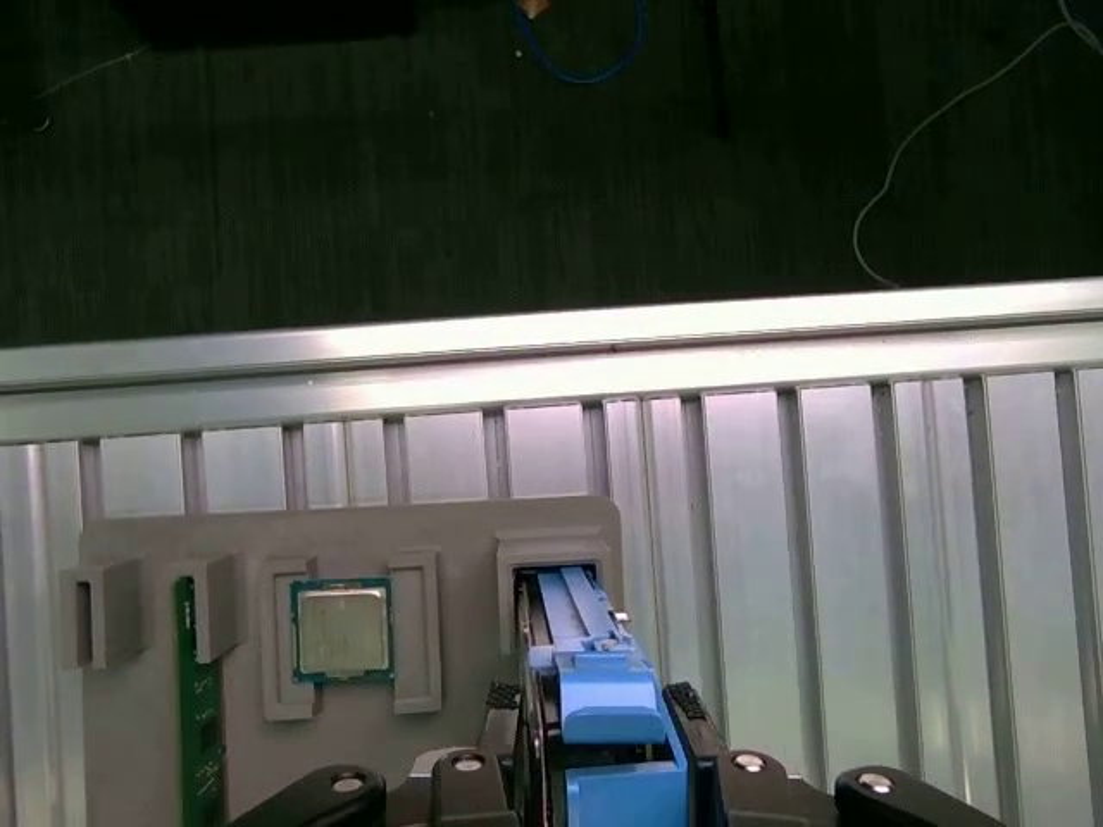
Q: Wider than 1.7 centimeters? I mean the square silver processor. Yes or no?
A: Yes
Q: What's the length of the vector from the green memory stick at pixel (186,707) to the square silver processor at pixel (340,629)?
A: That's roughly 5.6 centimeters.
